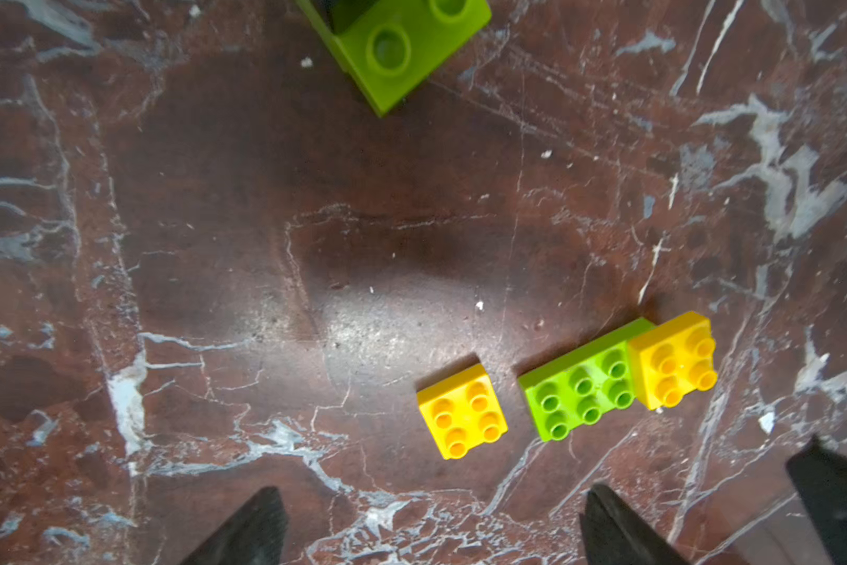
Before approaching the yellow square, the arm must first move 4.0 in right and 0.1 in up.
In the photo, the long green brick @ (x=578, y=394) is found to the right of the gripper.
The lateral offset of the loose yellow brick @ (x=462, y=414) from the gripper fingertips is 0.5 in right.
The remaining forward travel before the fingers are even with the yellow square is 2.4 in.
